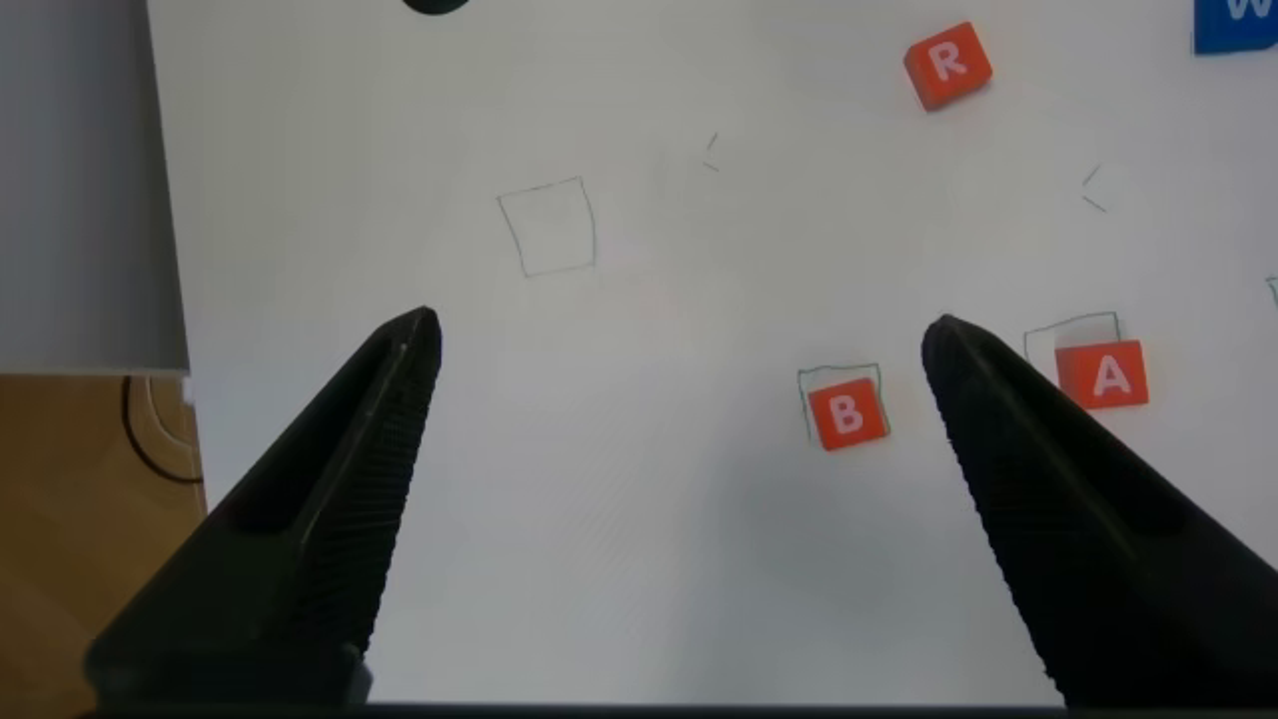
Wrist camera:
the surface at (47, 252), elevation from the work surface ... 4 centimeters
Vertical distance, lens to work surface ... 34 centimeters
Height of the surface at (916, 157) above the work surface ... 0 centimeters
